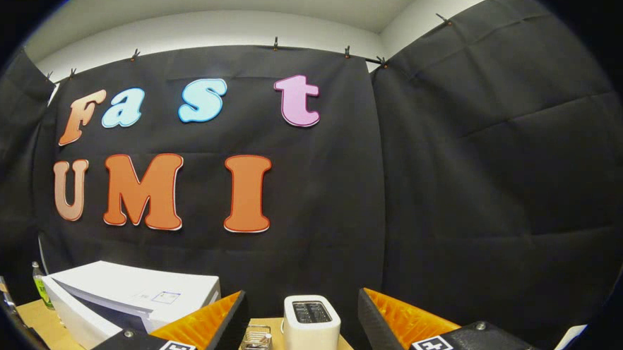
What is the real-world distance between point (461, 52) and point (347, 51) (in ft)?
2.02

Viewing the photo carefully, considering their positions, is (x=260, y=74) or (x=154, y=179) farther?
(x=260, y=74)

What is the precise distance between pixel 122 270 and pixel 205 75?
858 millimetres

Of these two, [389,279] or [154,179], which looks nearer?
[154,179]

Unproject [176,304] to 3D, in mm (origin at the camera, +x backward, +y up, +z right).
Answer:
(-283, -256, -239)

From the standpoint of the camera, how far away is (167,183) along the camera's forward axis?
65.3 centimetres

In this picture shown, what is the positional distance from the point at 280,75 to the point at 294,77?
0.06 meters

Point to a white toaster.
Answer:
(311, 329)

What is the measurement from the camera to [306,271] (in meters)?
0.71

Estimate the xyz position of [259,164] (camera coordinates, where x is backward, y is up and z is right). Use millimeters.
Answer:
(-755, 41, -177)

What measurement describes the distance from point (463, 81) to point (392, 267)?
0.84m

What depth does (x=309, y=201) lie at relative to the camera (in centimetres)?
77.2

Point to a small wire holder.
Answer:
(257, 345)

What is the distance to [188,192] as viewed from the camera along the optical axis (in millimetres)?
667

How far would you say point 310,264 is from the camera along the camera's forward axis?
0.72m

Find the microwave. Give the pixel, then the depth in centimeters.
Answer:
(128,293), 26.3 centimeters

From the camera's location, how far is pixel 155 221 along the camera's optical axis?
612 millimetres

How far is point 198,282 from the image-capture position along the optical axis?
43.3 cm

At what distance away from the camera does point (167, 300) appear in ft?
0.96

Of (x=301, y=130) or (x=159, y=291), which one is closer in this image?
(x=159, y=291)
